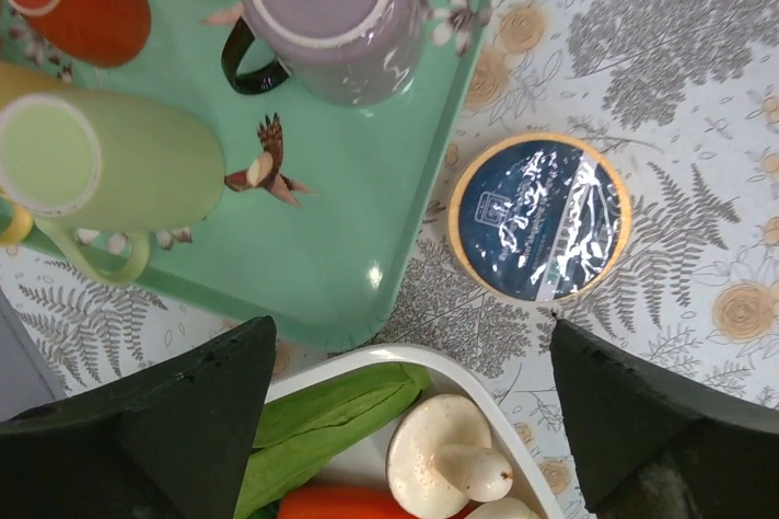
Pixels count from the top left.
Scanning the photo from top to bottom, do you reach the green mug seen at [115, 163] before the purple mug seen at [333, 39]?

no

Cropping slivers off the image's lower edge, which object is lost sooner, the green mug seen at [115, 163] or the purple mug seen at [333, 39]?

the green mug

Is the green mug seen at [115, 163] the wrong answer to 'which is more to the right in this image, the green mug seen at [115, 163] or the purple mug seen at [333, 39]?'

yes

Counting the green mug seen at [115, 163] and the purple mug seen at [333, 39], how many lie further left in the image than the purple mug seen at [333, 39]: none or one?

one

